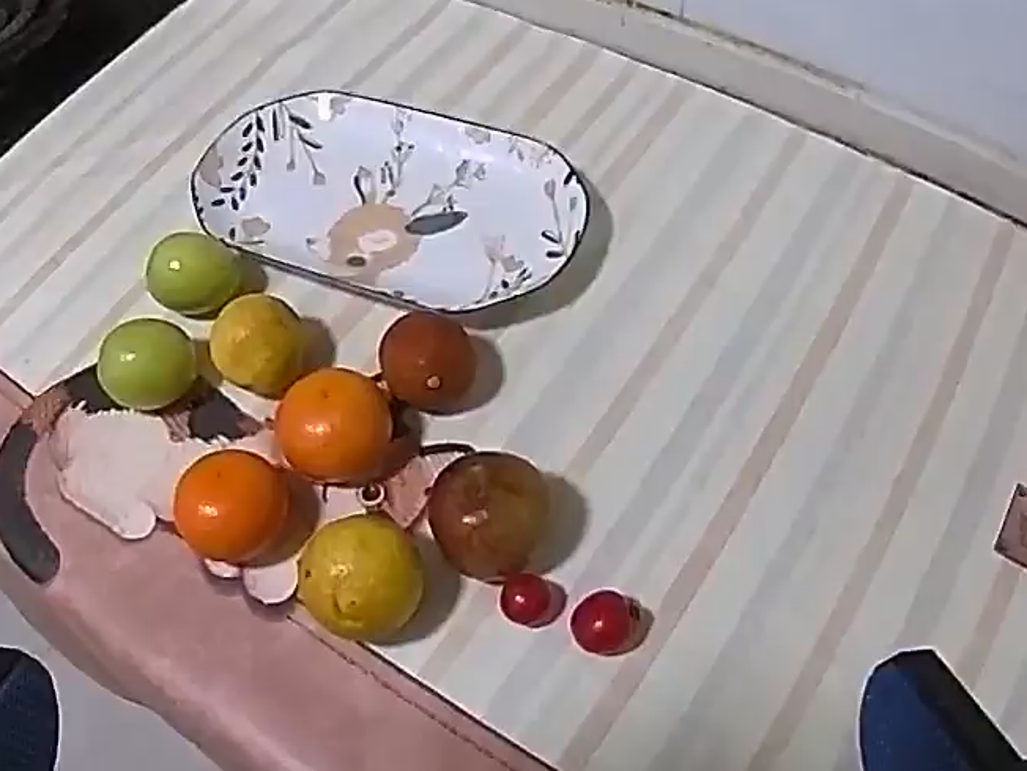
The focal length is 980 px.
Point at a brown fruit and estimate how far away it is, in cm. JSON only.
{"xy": [493, 500], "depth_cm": 48.0}
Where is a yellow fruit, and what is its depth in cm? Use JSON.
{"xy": [363, 577], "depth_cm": 46.1}
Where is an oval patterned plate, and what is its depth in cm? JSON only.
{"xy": [363, 193], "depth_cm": 66.3}
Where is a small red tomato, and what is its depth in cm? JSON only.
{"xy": [607, 620], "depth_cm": 47.3}
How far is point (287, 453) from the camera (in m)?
0.533
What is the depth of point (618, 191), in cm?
65.4
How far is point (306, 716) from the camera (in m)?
0.479
